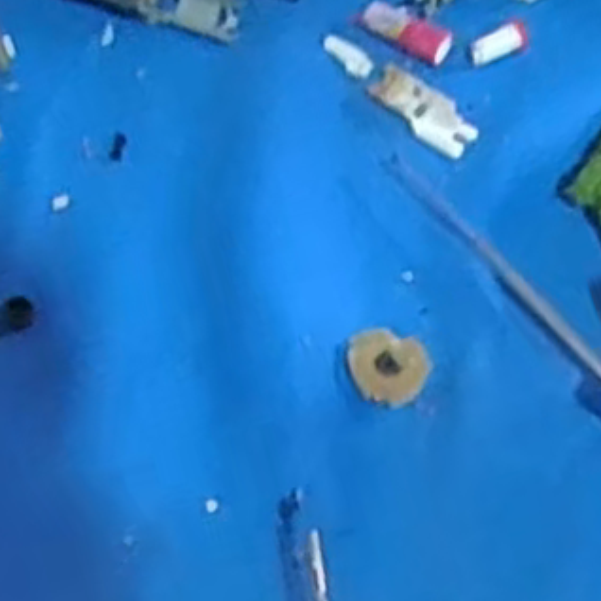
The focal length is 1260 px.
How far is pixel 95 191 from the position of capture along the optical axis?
418 millimetres

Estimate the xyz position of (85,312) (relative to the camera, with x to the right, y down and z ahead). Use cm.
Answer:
(-6.8, 0.4, 39.5)

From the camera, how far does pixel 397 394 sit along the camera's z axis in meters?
0.377

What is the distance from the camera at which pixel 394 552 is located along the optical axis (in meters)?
0.353

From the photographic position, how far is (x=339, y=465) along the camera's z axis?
365 mm

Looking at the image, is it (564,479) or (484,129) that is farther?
(484,129)

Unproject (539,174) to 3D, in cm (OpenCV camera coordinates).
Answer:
(7.9, -4.1, 42.3)

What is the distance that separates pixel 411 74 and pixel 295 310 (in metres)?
0.100

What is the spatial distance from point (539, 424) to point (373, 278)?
70 mm

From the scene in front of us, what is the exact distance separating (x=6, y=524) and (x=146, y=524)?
0.133 ft

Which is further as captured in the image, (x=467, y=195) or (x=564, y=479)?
(x=467, y=195)

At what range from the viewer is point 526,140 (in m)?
0.429

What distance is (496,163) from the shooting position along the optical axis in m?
0.424

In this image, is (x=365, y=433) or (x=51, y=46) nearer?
(x=365, y=433)

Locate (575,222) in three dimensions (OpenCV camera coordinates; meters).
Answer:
(0.089, -0.025, 0.414)

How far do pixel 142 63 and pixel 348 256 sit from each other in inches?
4.13

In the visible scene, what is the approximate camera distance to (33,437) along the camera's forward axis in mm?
371

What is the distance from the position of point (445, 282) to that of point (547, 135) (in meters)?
0.069

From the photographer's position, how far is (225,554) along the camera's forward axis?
0.354m

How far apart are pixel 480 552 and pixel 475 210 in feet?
0.381

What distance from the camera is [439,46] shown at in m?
0.441
